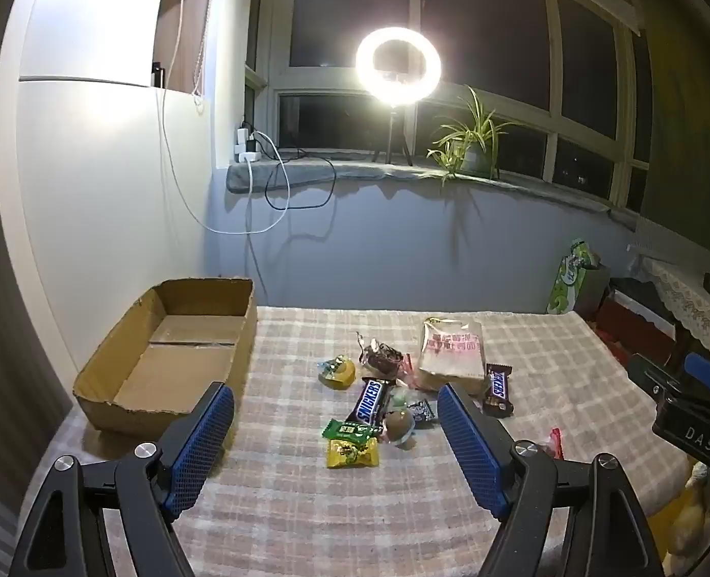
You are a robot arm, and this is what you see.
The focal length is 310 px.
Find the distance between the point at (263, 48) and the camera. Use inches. The point at (263, 48) sits about 44.9 in away.
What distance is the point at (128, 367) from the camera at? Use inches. Depth: 12.4 in.
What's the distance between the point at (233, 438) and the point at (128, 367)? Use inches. My estimate is 7.2 in.
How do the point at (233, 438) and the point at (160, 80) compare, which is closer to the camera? The point at (233, 438) is nearer the lens.
